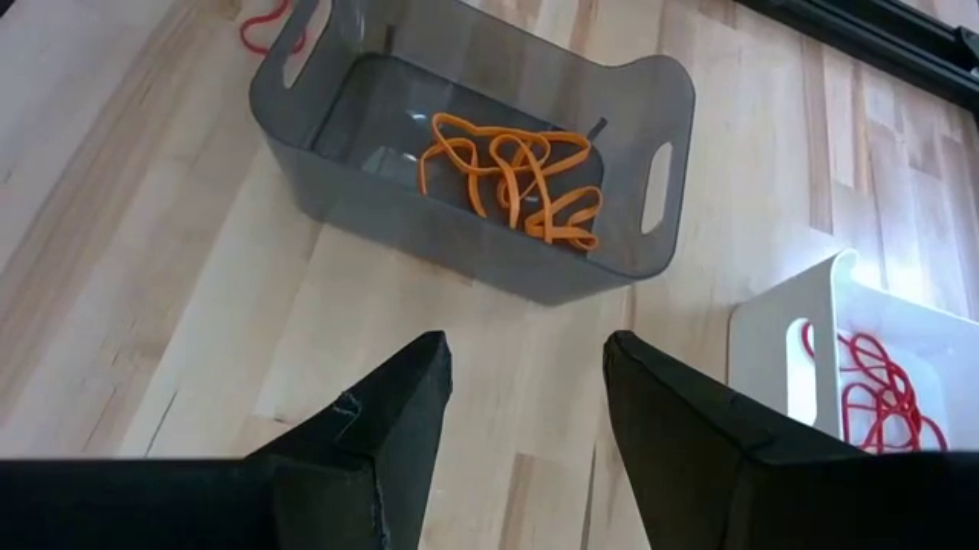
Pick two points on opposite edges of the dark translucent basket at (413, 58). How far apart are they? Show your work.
Physical size ≈ 19.6 cm
Opposite edges: (253, 85), (681, 200)
Size in pixels = √((681 − 253)² + (200 − 85)²) = 443 px
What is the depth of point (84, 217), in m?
0.24
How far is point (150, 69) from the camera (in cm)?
26.8
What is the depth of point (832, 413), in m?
0.23
